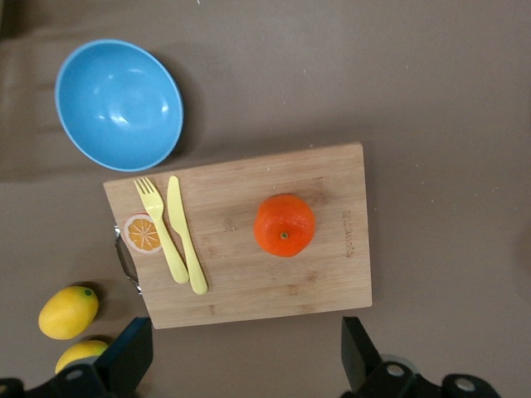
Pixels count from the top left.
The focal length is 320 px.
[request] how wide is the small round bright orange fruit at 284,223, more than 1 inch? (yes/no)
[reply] Yes.
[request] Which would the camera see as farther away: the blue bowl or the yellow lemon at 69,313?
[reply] yellow lemon
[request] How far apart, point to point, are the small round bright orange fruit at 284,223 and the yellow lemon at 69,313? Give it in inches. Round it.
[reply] 13
